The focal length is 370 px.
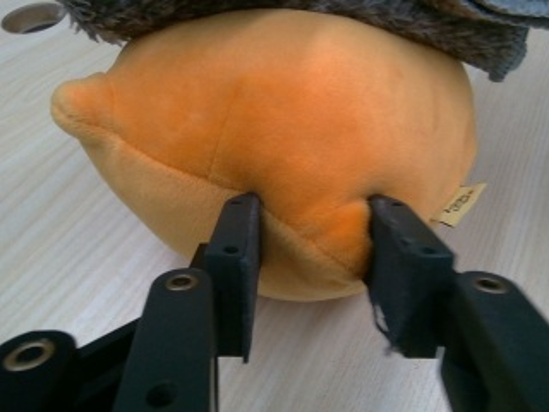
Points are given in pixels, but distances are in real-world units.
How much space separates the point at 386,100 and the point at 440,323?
0.219 feet

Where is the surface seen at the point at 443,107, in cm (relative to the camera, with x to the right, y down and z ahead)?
(5.2, -3.0, 11.2)

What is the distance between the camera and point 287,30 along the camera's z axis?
113 mm

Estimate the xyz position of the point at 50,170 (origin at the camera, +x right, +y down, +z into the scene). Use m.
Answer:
(-0.123, -0.019, 0.207)

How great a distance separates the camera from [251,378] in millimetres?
142

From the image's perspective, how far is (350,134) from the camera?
0.348 ft

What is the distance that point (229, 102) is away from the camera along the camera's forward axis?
0.365 ft

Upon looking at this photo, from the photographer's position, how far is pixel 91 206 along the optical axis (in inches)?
7.53

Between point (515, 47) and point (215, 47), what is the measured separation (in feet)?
0.332

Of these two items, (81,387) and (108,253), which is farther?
(108,253)

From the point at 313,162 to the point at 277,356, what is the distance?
0.087 m

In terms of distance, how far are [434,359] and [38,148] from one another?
23.2 centimetres

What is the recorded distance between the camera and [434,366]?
14.2 centimetres

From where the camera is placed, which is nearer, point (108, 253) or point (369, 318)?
point (369, 318)

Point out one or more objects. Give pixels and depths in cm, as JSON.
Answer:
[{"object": "orange plush toy", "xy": [278, 139], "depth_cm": 10.5}]

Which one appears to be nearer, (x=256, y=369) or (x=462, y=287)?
(x=462, y=287)

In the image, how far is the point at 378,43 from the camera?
0.385 feet

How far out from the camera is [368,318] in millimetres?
154
